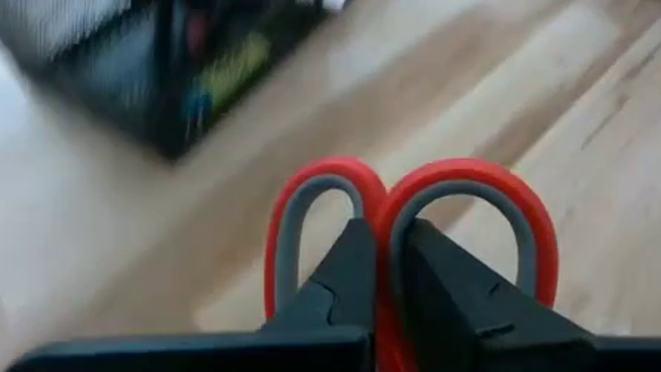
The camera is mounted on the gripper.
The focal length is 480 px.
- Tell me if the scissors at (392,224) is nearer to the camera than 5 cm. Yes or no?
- no
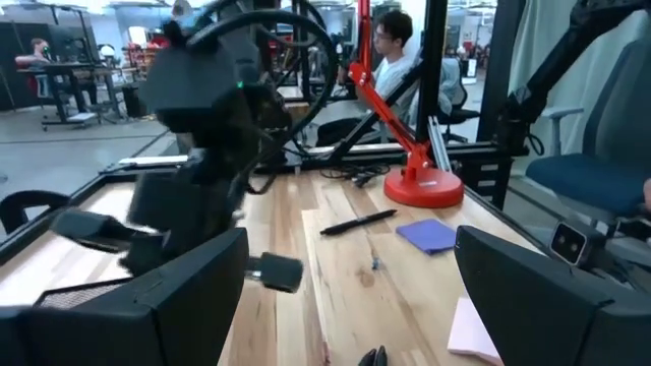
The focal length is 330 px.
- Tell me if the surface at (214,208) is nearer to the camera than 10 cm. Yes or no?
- no
